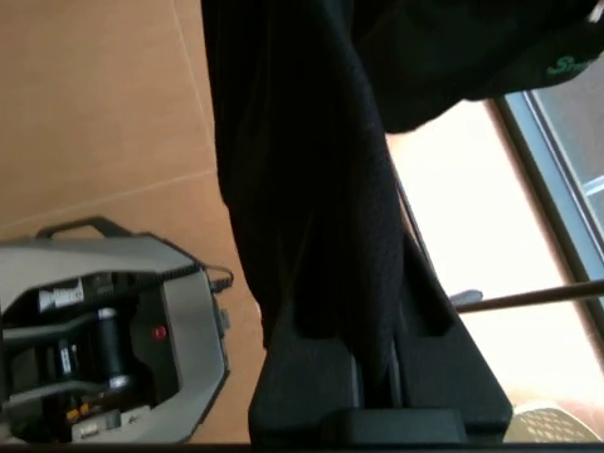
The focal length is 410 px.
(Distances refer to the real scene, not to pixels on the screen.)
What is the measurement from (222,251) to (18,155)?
0.687 meters

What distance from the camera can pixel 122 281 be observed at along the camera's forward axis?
943 mm

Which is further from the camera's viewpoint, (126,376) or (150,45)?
(150,45)

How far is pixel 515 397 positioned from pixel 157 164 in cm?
129.6

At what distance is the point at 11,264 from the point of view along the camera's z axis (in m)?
0.928

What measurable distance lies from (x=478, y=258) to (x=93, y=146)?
1.253m

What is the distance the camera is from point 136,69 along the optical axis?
1.345 meters

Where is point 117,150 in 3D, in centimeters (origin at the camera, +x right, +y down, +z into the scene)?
(-57.0, -23.4, 127.4)

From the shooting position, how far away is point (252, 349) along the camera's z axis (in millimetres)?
1188

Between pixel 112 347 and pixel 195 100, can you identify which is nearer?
pixel 112 347

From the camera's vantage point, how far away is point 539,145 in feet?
4.246

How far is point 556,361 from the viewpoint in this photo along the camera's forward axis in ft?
3.928

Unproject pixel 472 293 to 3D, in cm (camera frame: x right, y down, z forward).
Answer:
(52.1, 20.8, 121.7)

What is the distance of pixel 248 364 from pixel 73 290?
50.4cm

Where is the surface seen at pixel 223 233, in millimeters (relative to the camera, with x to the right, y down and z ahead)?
(-237, 22, 1230)

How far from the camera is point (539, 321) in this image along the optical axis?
122.3 cm

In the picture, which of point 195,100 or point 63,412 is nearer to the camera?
point 63,412

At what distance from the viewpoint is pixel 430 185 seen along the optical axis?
4.303 feet

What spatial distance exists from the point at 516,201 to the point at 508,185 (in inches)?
2.36

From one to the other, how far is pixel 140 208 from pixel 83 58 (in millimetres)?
557

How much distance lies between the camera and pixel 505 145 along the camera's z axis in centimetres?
134.9
